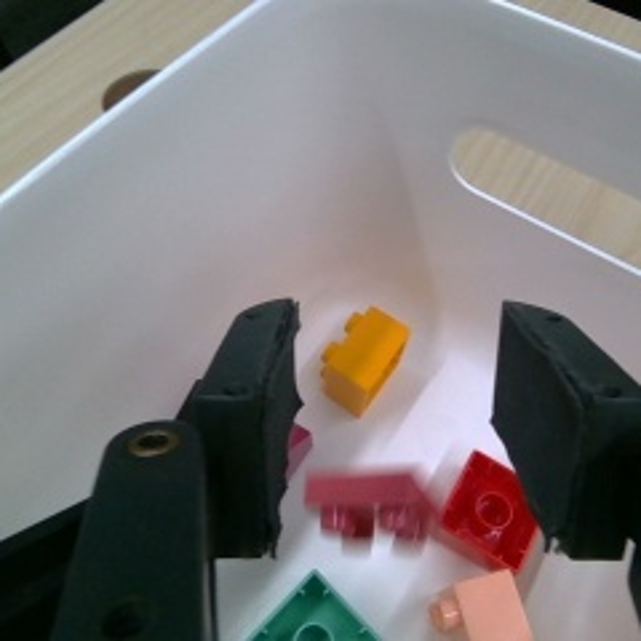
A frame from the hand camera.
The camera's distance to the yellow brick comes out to 0.219 m.
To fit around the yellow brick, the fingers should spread 0.023 m.
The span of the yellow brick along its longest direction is 0.042 m.
